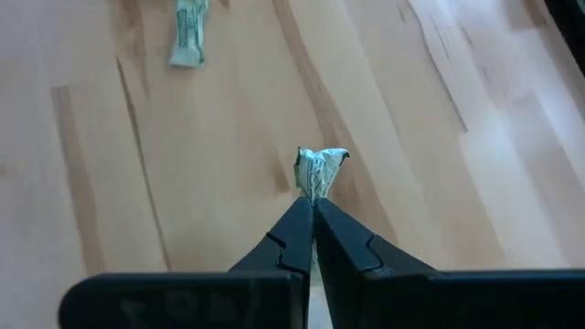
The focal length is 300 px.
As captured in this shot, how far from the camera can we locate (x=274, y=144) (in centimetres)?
20.4

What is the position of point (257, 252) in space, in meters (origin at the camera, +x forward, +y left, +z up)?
(0.066, 0.007, -0.020)

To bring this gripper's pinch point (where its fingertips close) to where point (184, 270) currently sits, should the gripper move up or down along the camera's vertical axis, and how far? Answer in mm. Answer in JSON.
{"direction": "down", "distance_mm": 47}

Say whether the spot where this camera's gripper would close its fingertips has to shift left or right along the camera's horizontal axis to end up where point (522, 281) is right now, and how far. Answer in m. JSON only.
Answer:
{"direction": "right", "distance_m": 0.017}

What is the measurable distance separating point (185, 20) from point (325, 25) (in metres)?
0.104

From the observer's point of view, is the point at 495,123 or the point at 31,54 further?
the point at 495,123

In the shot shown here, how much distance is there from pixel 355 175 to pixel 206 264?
0.113m

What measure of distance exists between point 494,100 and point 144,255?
27.8 centimetres

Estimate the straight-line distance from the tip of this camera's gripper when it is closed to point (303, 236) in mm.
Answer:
36

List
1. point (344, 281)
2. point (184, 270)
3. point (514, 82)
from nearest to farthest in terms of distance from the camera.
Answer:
point (344, 281)
point (184, 270)
point (514, 82)

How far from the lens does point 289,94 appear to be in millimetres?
214

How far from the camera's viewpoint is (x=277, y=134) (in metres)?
0.206

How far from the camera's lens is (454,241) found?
20.6cm

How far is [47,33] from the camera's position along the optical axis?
0.656ft

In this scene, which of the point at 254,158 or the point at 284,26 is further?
the point at 284,26

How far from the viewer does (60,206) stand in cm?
17.9

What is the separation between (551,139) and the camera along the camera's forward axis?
0.234 meters

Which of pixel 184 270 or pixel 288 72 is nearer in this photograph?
pixel 184 270

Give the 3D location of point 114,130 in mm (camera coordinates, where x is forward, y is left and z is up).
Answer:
(192, 114, 21)

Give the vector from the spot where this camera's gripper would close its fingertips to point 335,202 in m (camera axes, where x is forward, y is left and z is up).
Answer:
(0.092, -0.020, -0.008)

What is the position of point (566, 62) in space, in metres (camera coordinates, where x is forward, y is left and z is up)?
(0.252, -0.236, 0.086)

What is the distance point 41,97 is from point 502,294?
0.249 meters

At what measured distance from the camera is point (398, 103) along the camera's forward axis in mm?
224

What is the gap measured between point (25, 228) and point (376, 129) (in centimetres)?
23.2

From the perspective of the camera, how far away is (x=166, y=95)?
0.662 feet

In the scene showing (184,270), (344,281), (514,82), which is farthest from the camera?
(514,82)

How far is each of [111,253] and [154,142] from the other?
0.072 meters
